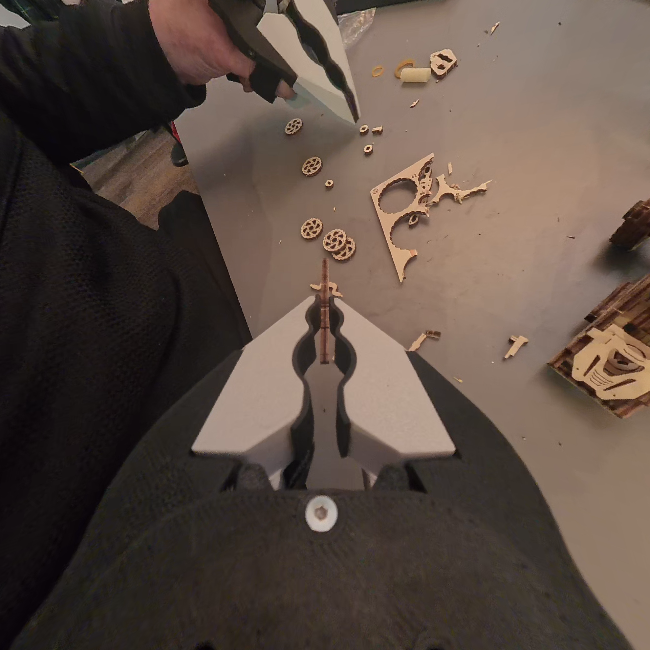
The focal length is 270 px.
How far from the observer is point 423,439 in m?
0.07

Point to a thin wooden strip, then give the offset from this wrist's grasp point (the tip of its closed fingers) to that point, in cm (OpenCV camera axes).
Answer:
(324, 274), offset (-0.1, -1.5, 0.7)

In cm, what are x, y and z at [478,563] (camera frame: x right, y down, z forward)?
(2.5, 3.8, 4.4)

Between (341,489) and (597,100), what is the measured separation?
32.0 centimetres

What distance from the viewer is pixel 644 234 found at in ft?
0.46

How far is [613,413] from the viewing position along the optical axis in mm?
131

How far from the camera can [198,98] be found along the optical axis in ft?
0.98

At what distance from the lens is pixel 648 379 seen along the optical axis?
120mm

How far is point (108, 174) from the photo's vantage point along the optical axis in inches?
82.02

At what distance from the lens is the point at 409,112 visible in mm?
252

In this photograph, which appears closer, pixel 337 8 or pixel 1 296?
pixel 1 296

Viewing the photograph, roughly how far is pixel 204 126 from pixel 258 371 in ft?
1.46

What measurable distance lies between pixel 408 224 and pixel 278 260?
0.394ft

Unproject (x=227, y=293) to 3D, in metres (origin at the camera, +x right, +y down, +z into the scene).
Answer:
(-0.098, -0.032, 0.275)

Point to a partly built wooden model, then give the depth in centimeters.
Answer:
[612,366], 13.2 centimeters

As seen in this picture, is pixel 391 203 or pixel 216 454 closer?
pixel 216 454

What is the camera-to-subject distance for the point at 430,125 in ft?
0.78

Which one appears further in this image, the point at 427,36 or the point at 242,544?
the point at 427,36

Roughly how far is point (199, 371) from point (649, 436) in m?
0.27
